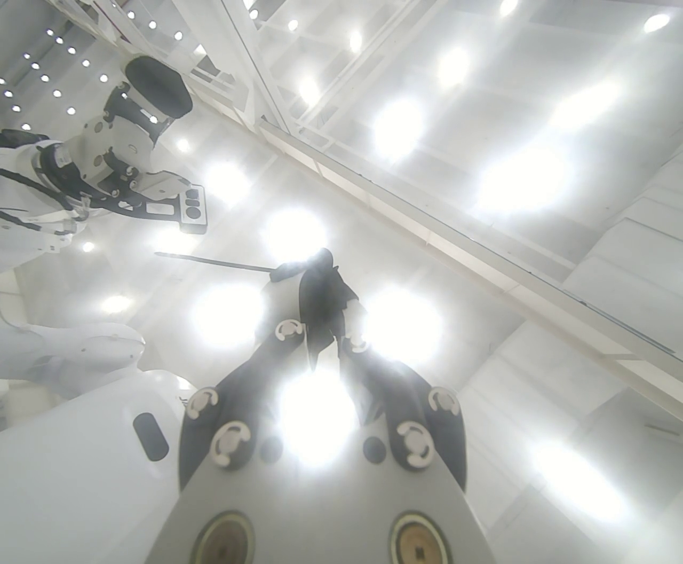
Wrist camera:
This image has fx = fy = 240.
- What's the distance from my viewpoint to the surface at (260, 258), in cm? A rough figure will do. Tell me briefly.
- Measured from the camera, the surface at (260, 258) is 578 cm away.
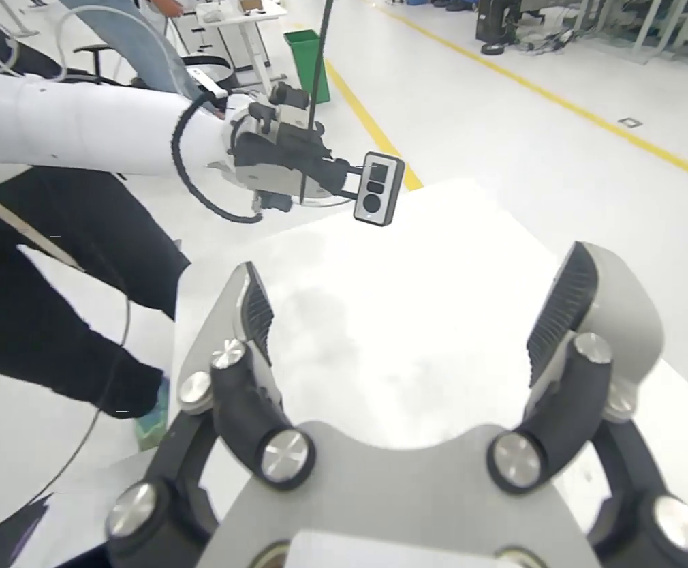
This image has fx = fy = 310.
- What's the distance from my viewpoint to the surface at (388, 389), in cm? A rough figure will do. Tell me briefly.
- Measured from the camera, the surface at (388, 389) is 40 cm away.
